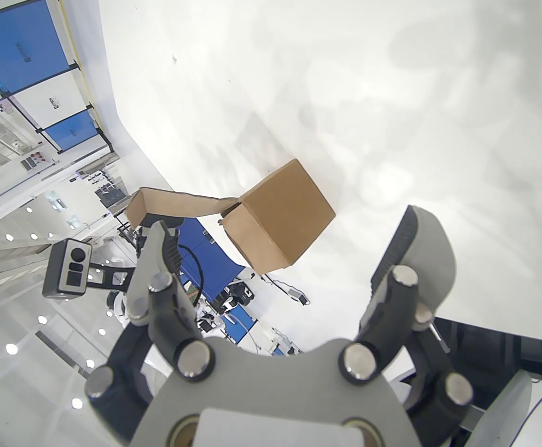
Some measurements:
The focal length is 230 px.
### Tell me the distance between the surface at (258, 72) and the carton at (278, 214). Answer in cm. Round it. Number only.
13

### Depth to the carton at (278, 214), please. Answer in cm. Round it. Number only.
22

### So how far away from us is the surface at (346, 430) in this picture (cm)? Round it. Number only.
4

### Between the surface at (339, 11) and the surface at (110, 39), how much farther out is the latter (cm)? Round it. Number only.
23

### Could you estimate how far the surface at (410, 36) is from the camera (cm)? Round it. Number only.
11

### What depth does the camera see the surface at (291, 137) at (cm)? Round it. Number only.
22

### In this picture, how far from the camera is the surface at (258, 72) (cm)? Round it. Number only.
19

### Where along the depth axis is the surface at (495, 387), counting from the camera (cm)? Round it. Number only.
52

